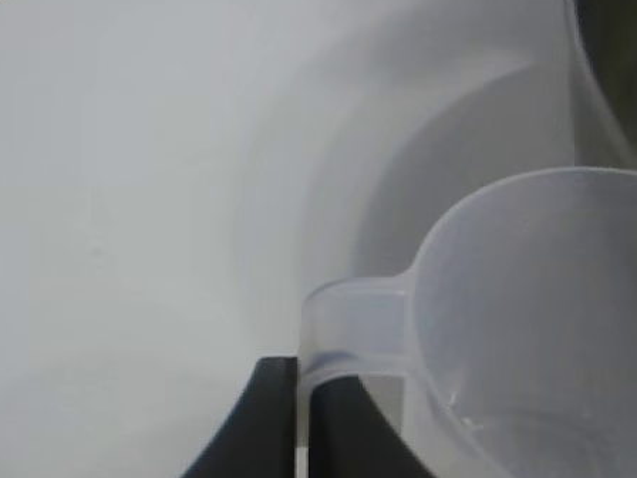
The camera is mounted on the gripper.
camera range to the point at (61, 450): 236 mm
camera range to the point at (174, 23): 351 mm
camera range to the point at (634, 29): 267 mm
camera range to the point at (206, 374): 249 mm
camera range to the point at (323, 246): 278 mm
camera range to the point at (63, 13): 353 mm
